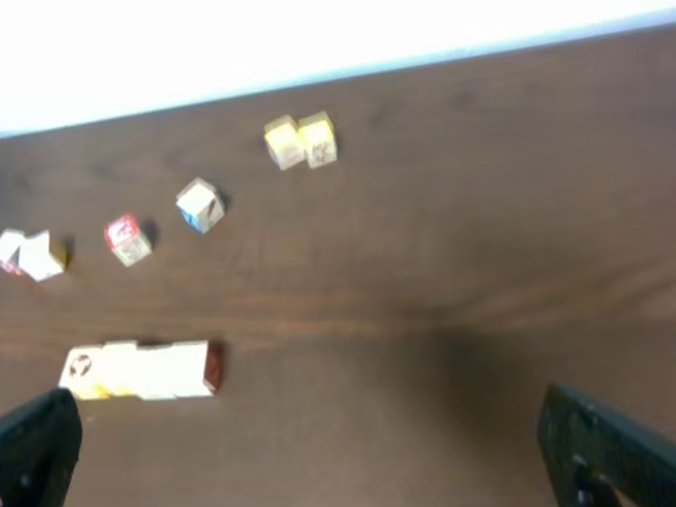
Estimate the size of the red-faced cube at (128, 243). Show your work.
Actual size ≈ 4.4 cm
Edge pixels: (114, 220), (138, 259)
Size in pixels = √((138 − 114)² + (259 − 220)²) = 46 px
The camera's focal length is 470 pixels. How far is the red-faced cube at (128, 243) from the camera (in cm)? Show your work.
Distance from the camera = focal length × actual size ÷ size in pixels = 470 × 4.4 ÷ 46 = 45.0 cm
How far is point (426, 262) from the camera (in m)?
0.385
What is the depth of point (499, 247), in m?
0.379
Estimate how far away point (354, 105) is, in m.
0.520
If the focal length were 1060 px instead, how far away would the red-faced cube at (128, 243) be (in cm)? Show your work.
Distance from the camera = focal length × actual size ÷ size in pixels = 1060 × 4.4 ÷ 46 = 101.4 cm
